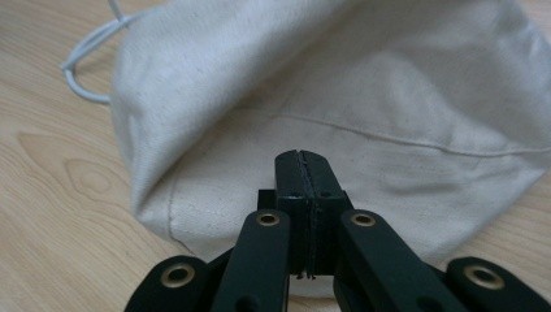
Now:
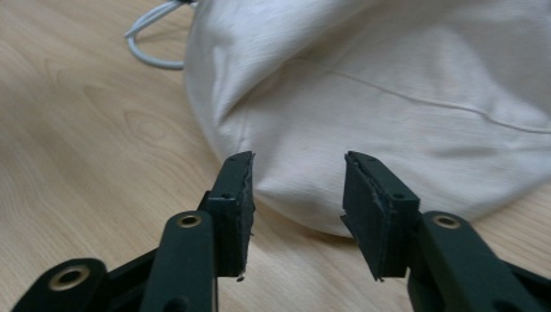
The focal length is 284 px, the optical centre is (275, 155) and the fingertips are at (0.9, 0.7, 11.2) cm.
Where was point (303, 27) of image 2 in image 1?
[221, 93]
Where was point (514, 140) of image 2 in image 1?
[474, 168]
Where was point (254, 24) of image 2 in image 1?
[162, 92]
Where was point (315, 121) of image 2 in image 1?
[268, 172]
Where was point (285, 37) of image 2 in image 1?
[198, 107]
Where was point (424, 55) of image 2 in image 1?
[375, 86]
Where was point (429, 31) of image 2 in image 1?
[378, 61]
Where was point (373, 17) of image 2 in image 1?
[314, 54]
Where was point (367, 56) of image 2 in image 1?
[314, 93]
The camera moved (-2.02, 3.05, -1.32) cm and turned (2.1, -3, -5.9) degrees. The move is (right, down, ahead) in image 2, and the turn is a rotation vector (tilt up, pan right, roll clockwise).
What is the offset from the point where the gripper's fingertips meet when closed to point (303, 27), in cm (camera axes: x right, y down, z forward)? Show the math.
In image 1: (221, 93)
Lens distortion: small
Without the rotation = (221, 93) rotated by (-2.1, 3, 5.9) degrees = (243, 100)
Disparity in y = 100 - 27 = 73 px
Pixels from centre = 100 - 155 = -55 px
Depth = (focal length * move down - pixels from centre * move ahead) / disparity = (284 * 3.05 - (-55) * (-1.32)) / 73 = (866.2 - 72.6) / 73 = 793.6 / 73 = 10.9 cm
Right of the camera = (x - centre x) * depth / focal length = (303 - 275) * 10.9 / 284 = 1.1 cm
Down from the camera = (y - centre y) * depth / focal length = (27 - 155) * 10.9 / 284 = -4.9 cm
From the fingertips = (right, down, depth) - fingertips = (1.1, -4.9, 10.9) - (0.9, 0.7, 11.2) = (0.2, -5.6, -0.3) cm
Is that point where the fingertips would close? no
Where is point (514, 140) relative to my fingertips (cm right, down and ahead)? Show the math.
In image 1: (474, 168)
Lens distortion: small
Without the rotation = (474, 168) rotated by (-2.1, 3, 5.9) degrees = (495, 201)
Disparity in y = 201 - 140 = 61 px
Pixels from centre = 201 - 155 = 46 px
Depth = (focal length * move down - pixels from centre * move ahead) / disparity = (284 * 3.05 - 46 * (-1.32)) / 61 = (866.2 - (-60.72)) / 61 = 926.92 / 61 = 15.2 cm
Right of the camera: about 13.0 cm
Down from the camera: about -0.8 cm
From the fingertips = (right, down, depth) - fingertips = (13.0, -0.8, 15.2) - (0.9, 0.7, 11.2) = (12.1, -1.5, 4.0) cm
Is that point where the fingertips would close? no
